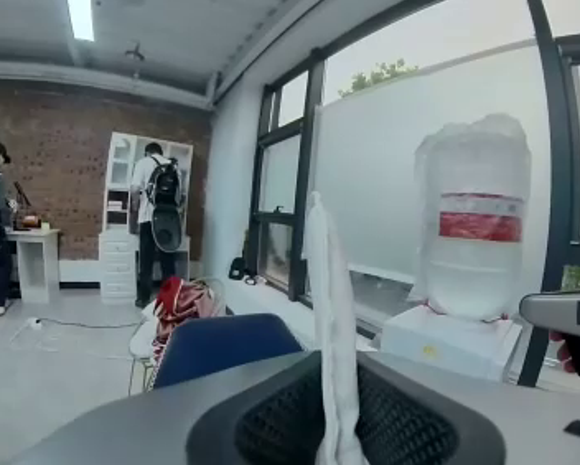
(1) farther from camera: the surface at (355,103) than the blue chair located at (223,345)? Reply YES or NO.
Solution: YES
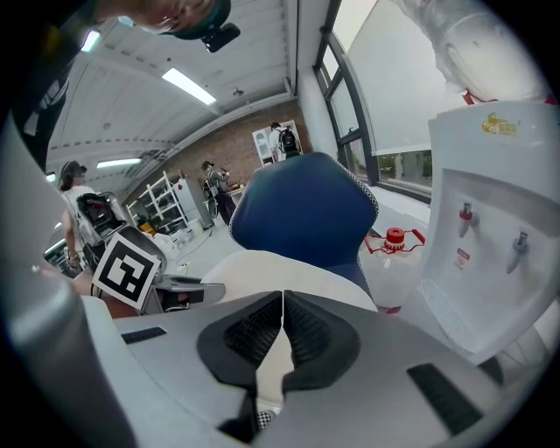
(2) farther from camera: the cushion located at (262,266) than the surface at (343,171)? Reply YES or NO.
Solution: NO
